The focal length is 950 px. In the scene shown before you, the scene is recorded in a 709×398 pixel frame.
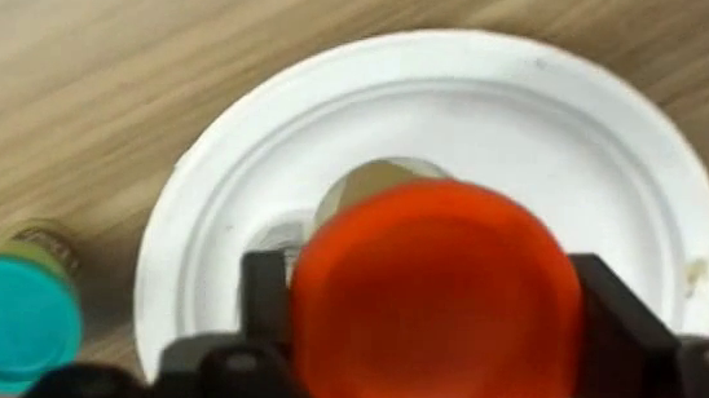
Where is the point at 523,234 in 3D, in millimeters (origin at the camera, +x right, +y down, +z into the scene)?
(27, 6, 156)

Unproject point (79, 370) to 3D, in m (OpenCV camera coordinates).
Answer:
(-0.034, 0.021, 0.115)

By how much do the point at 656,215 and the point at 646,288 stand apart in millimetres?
31

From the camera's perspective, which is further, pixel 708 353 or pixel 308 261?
pixel 308 261

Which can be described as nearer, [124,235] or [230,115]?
[230,115]

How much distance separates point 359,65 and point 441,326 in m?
0.178

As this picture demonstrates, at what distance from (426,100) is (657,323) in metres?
0.207

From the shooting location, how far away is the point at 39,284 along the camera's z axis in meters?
0.314

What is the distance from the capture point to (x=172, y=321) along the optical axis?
1.169ft

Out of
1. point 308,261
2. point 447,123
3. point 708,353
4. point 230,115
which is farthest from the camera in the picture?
point 447,123

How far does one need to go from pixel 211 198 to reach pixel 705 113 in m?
0.183

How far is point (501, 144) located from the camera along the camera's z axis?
0.356 meters

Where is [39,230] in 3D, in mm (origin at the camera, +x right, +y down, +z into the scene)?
(-118, 12, 346)

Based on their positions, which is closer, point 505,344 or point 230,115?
point 505,344

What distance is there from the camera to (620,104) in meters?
0.334

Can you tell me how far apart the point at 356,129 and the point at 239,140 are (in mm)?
45

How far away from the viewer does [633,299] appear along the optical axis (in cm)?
15.0

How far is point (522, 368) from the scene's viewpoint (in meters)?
0.161

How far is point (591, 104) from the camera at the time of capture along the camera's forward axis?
0.334 meters

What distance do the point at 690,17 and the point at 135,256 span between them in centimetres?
22.2

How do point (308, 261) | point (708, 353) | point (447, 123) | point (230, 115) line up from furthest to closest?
1. point (447, 123)
2. point (230, 115)
3. point (308, 261)
4. point (708, 353)

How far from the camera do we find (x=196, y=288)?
14.19 inches

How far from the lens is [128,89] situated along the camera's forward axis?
1.124 ft
